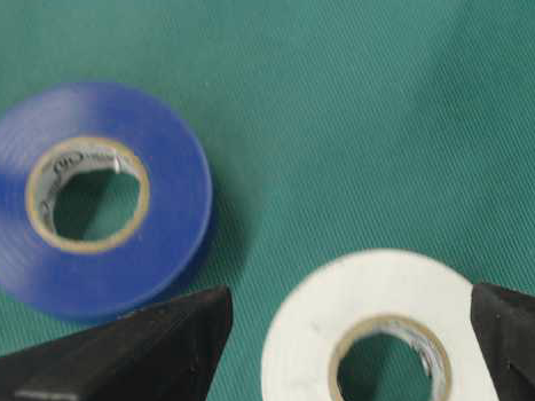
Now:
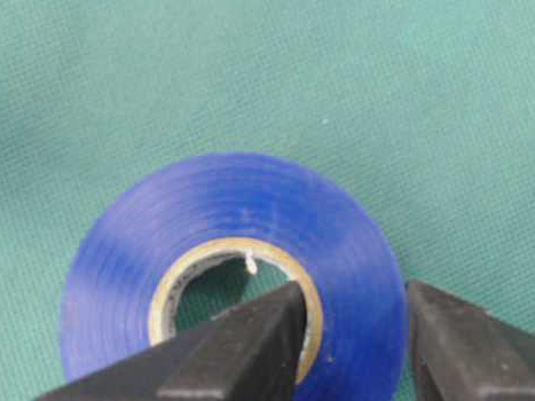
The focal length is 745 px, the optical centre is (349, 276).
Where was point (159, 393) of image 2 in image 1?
on the gripper
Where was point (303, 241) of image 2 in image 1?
[170, 150]
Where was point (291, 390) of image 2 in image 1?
on the gripper
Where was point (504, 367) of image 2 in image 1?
on the gripper
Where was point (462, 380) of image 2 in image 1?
on the gripper
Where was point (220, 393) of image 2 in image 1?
on the gripper
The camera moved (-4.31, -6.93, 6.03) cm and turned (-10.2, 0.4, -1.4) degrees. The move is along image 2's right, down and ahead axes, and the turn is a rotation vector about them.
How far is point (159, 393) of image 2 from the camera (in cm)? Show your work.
In image 1: it moves with the camera, so can't triangulate
Depth ≈ 8.8 cm
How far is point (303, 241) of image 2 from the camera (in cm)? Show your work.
In image 1: (170, 150)
Lens distortion: small
With the camera's turn undone = (170, 150) rotated by (10.2, -0.4, 1.4) degrees = (161, 3)
Parallax in y = 3 - 241 = -238 px
Pixels from centre = 3 - 276 = -273 px
Depth = (focal length * move down - pixels from centre * move ahead) / parallax = (745 * (-6.93) - (-273) * 6.03) / (-238) = (-5162.85 - (-1646.19)) / (-238) = -3516.66 / (-238) = 14.8 cm
